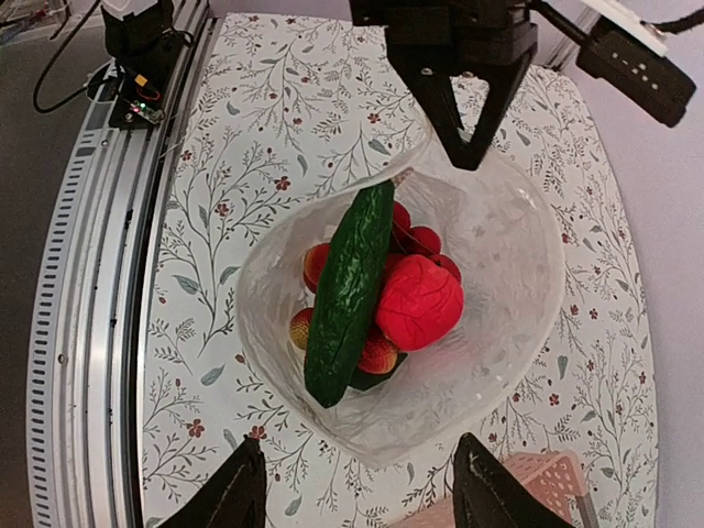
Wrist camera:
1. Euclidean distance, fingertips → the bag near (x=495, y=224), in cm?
15.9 cm
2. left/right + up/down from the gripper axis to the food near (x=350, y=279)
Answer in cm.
0.3 cm to the left / 2.5 cm down
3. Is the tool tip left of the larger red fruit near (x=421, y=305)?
Yes
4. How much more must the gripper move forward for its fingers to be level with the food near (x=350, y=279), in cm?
14.9 cm
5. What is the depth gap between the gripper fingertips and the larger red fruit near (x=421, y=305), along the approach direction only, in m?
0.144 m
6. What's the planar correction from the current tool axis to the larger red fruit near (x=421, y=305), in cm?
4.4 cm to the right / 4.2 cm down
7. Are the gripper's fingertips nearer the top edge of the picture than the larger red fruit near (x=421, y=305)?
No
